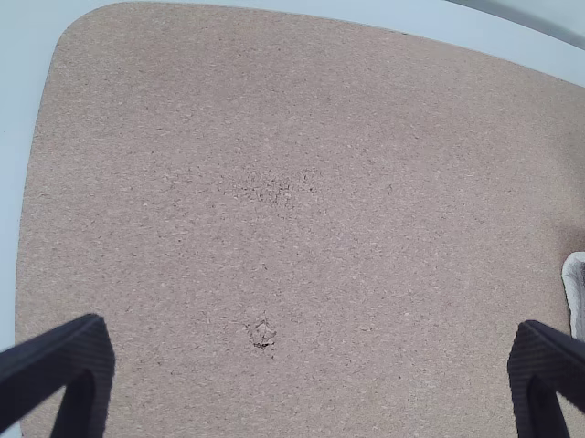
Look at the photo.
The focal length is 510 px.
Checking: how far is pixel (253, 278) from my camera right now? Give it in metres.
0.232 metres
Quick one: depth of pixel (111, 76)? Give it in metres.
0.239 metres
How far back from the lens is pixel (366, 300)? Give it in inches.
9.7 inches
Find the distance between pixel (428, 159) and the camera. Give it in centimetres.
28.3 centimetres
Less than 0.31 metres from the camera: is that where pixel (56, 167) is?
Yes
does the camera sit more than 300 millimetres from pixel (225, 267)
No
